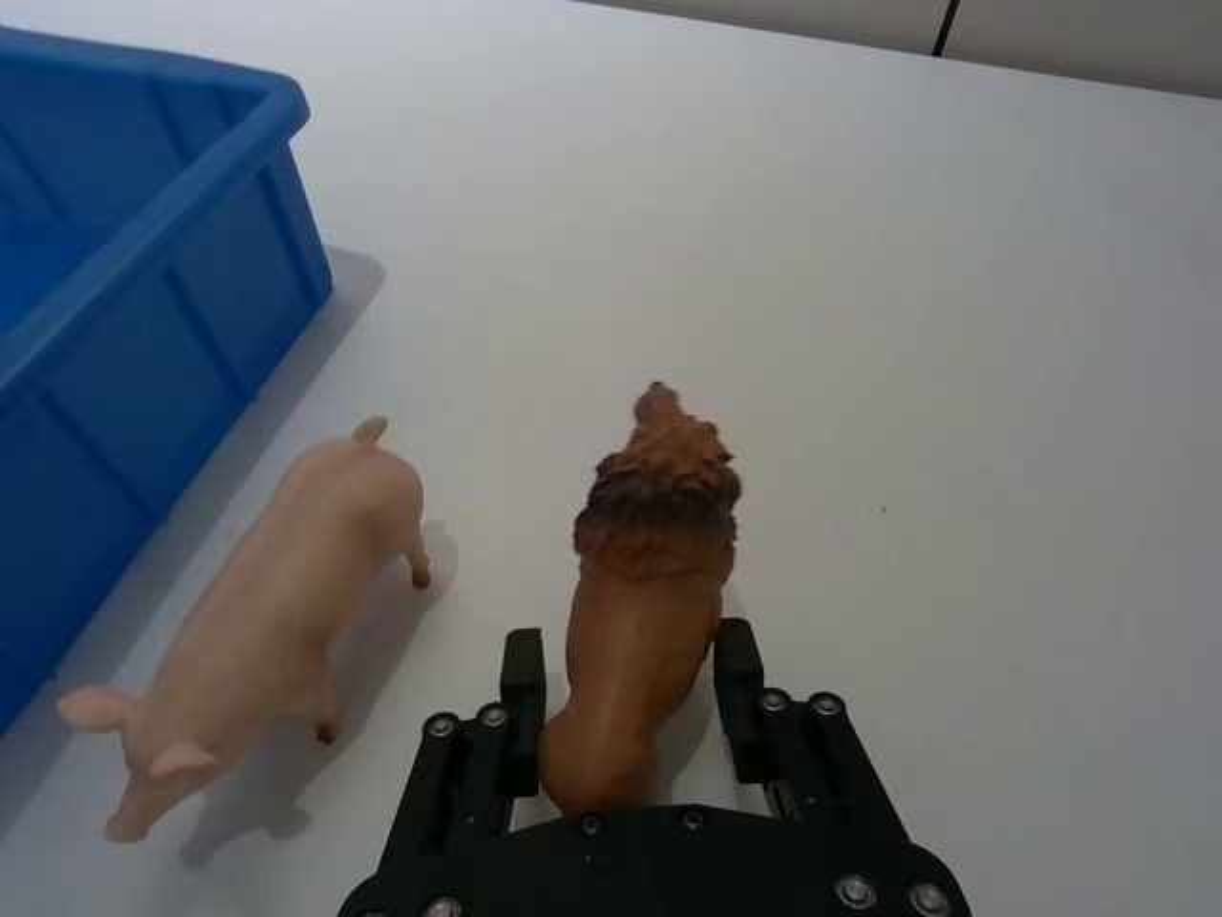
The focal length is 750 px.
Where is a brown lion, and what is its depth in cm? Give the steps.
Location: (644, 583)
Edge pixels: (576, 592), (721, 615)
Size in the image = sqrt((721 - 576)**2 + (615 - 592)**2) = 147 px
Actual size ~ 3.0 cm
Distance from the camera = focal length * actual size / size in the image = 750 * 3.0 / 147 = 15.3 cm
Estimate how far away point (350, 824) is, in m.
0.16
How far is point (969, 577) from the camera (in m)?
0.20
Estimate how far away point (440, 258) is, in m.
0.28
